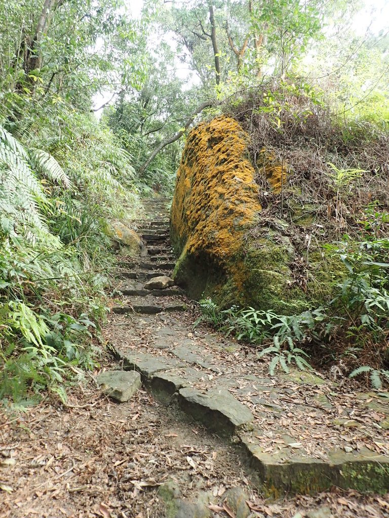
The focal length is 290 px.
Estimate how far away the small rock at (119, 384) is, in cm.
249.2
